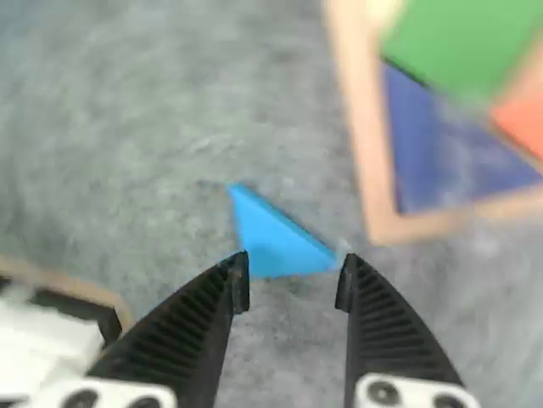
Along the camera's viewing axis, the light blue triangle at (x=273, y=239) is 13.1 cm out.
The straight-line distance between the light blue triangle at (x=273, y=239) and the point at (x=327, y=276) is 3.2 cm.
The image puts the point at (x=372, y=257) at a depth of 14.5 cm.
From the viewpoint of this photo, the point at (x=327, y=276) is 14.8 cm away.
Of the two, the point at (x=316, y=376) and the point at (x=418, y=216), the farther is the point at (x=316, y=376).
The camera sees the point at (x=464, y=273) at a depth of 15.1 cm.
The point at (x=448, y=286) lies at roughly 15.3 cm from the camera.
